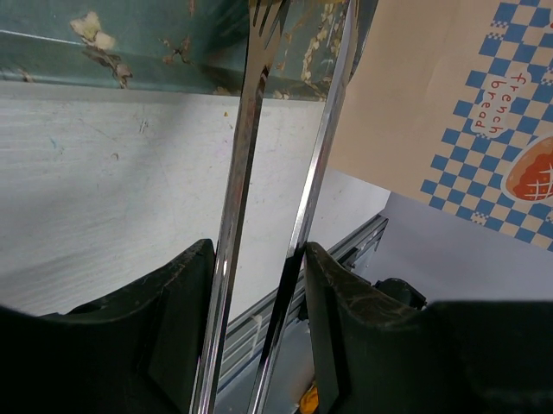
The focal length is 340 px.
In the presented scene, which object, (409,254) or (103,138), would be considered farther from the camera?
(409,254)

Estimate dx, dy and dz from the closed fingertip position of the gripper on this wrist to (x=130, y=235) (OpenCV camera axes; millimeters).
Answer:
(-72, -2, 38)

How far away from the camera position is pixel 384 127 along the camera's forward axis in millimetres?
308

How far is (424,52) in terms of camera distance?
0.899 feet

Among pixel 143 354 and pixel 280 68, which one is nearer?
pixel 143 354

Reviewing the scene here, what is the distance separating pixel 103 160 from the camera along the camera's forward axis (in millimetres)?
155

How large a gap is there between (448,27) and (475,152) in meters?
0.10

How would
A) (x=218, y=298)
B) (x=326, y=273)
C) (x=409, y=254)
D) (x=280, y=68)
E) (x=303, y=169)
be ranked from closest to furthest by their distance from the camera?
(x=326, y=273), (x=218, y=298), (x=280, y=68), (x=303, y=169), (x=409, y=254)

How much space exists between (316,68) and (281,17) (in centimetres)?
12.0

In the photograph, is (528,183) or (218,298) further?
(528,183)

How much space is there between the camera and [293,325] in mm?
555

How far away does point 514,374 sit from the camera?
0.03 metres

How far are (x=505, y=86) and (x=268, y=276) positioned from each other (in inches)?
10.77

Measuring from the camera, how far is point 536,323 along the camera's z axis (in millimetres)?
33

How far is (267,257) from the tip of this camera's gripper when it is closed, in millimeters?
204

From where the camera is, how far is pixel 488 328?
0.106 feet

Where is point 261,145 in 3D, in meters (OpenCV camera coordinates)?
(-0.007, -0.049, 0.256)

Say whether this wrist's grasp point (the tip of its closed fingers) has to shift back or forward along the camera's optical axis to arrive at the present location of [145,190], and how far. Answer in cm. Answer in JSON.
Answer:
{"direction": "forward", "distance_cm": 3.3}

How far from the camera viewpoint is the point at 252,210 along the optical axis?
28.6 cm

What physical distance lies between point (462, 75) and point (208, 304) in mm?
264

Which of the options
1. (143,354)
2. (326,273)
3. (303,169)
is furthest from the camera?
(303,169)

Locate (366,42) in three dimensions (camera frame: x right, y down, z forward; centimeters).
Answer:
(8.4, -14.7, 29.4)

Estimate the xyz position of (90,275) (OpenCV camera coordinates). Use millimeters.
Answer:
(-94, 34, 176)

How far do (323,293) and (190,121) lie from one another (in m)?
0.13

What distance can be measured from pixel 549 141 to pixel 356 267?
0.56 metres

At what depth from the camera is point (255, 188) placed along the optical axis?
0.901 ft

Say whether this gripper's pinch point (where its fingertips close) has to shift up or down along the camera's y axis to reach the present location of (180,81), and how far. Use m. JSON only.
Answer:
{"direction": "up", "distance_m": 0.075}
